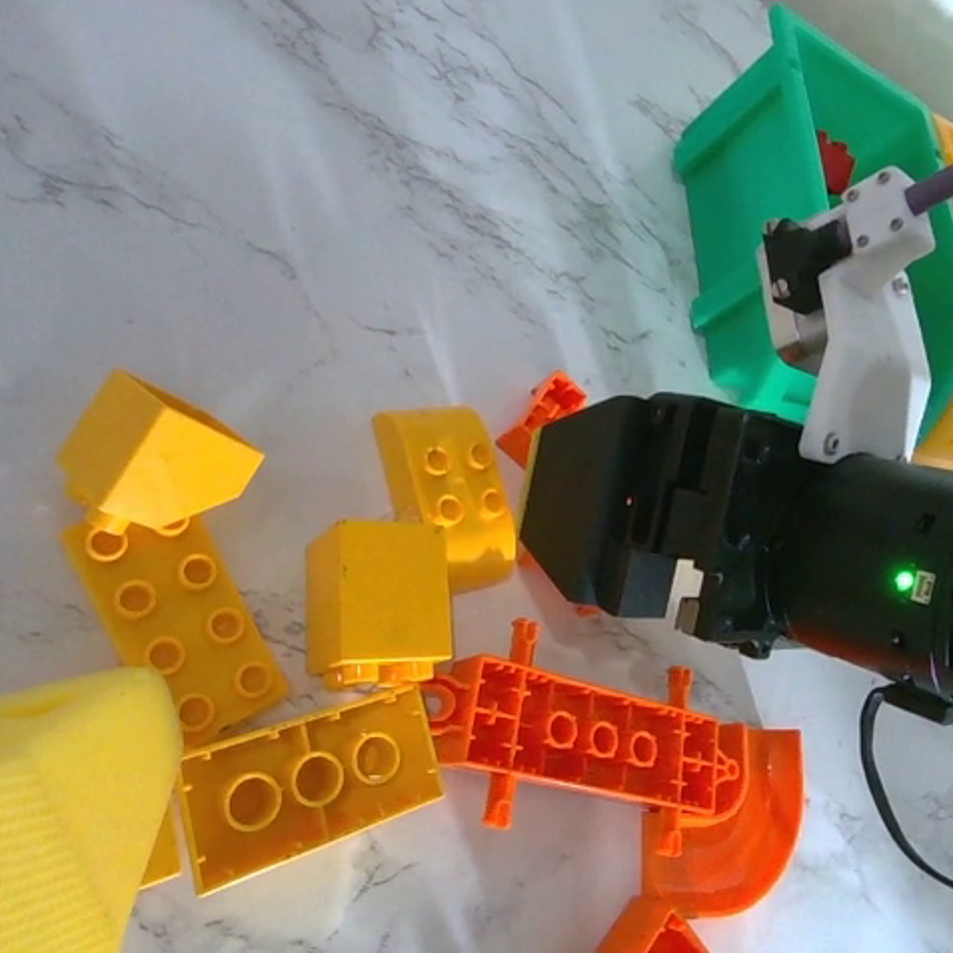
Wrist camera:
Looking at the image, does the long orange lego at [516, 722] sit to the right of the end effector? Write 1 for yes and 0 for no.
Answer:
0
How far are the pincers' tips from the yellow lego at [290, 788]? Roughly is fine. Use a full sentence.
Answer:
The straight-line distance between the gripper tips and the yellow lego at [290, 788] is 13cm.
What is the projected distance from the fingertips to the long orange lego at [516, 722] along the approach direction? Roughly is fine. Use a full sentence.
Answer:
The long orange lego at [516, 722] lies ahead of the gripper tips, along the gripper axis, by 9cm.
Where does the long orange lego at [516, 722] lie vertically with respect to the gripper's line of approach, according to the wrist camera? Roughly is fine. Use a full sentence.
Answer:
The vertical component of the long orange lego at [516, 722]'s offset from the gripper axis, in the wrist image, is 10cm down.
